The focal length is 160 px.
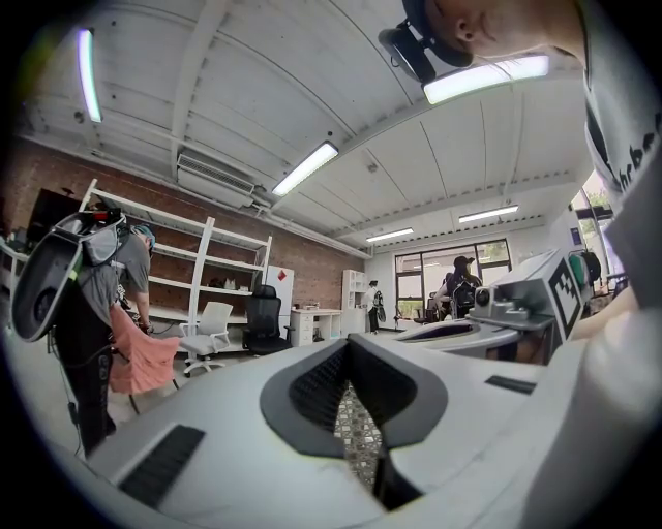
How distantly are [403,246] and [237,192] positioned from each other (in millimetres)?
4287

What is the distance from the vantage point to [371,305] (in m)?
4.139

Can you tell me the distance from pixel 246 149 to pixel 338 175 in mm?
1275

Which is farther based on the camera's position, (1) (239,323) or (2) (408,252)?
(2) (408,252)

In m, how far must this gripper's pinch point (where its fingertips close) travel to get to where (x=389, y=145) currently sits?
2.037

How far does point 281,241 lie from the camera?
309.9 cm

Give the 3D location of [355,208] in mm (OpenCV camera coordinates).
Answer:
(306, -1031, 2899)

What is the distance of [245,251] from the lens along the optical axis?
248.7cm

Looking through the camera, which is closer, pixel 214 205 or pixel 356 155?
pixel 356 155

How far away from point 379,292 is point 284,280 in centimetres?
274.1

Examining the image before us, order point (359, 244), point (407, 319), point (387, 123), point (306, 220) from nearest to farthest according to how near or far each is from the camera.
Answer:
point (387, 123) < point (306, 220) < point (407, 319) < point (359, 244)

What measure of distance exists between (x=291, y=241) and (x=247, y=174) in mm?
1666

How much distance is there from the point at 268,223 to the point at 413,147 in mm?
2747

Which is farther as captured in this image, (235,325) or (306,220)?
(306,220)

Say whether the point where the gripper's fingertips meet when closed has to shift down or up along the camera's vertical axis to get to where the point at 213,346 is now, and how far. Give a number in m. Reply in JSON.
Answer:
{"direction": "down", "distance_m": 0.796}

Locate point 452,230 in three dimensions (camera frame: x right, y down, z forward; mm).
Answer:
(2939, -797, 3492)

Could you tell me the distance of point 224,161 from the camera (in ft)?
5.025

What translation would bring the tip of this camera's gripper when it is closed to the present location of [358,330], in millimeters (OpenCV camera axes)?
(481, 1723, 3689)

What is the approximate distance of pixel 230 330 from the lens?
2.017 m

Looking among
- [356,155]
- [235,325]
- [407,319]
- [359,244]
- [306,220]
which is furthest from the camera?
[359,244]

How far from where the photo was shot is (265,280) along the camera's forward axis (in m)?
2.173

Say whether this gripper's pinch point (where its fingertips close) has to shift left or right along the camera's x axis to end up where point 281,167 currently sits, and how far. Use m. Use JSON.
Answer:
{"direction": "left", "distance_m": 0.805}

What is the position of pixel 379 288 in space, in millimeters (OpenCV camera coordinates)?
(1295, 895, 4945)

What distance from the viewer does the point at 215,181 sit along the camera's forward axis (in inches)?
67.09

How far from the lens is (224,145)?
54.82 inches

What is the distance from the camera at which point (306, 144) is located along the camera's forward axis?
153.0 cm

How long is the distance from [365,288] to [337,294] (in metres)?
1.100
